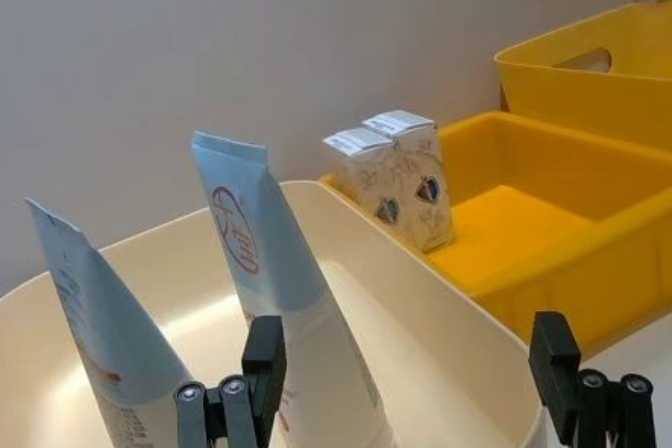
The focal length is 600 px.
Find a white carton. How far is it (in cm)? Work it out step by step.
Location: (425, 198)
Edges: (394, 111), (447, 242)
Size in pixels = √((447 − 394)² + (242 − 111)²) = 141 px
Real size ≈ 10.9 cm
Depth = focal length × real size / size in pixels = 600 × 10.9 / 141 = 46.4 cm
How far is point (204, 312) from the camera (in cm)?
47.3
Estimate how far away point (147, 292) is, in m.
0.460
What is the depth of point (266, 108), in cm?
46.4
